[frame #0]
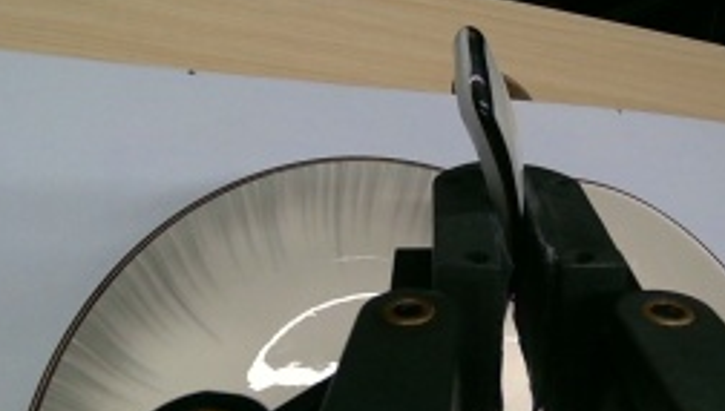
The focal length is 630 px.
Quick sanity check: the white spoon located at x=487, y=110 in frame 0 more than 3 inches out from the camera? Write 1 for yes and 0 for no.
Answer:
1
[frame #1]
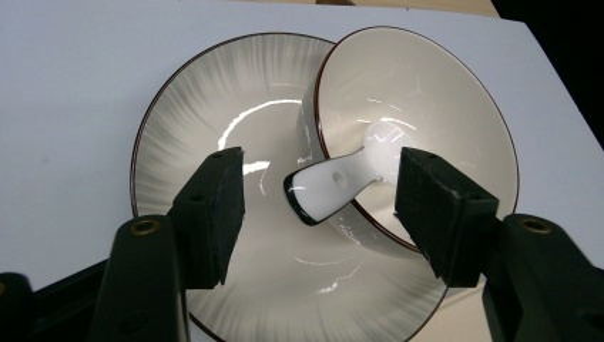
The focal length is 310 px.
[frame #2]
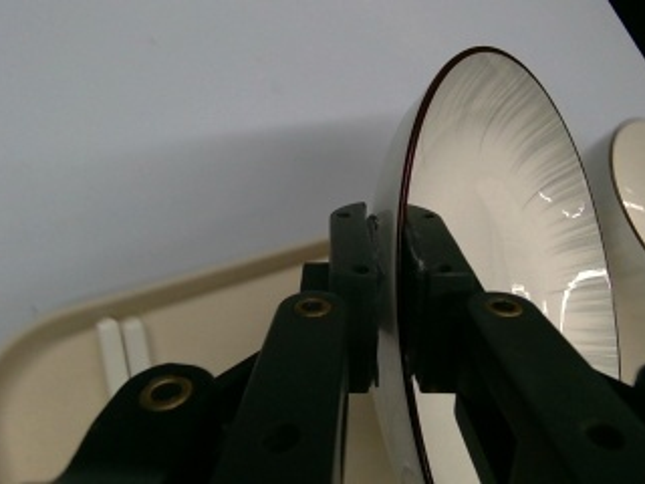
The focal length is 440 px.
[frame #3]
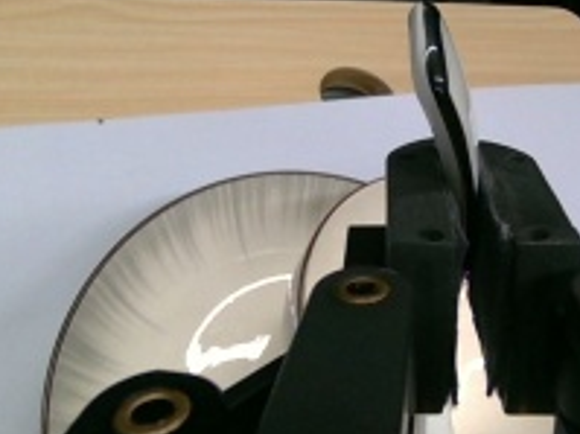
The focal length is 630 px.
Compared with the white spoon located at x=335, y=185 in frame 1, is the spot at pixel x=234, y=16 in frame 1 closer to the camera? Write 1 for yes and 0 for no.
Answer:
0
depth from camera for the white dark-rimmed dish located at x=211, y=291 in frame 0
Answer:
As far as I can tell, the white dark-rimmed dish located at x=211, y=291 in frame 0 is 7.2 inches from the camera.
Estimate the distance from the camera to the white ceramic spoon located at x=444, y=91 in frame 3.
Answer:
The depth of the white ceramic spoon located at x=444, y=91 in frame 3 is 3.7 inches.
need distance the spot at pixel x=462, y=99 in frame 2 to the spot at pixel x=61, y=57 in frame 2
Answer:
The vector from the spot at pixel x=462, y=99 in frame 2 to the spot at pixel x=61, y=57 in frame 2 has a length of 7.0 inches.
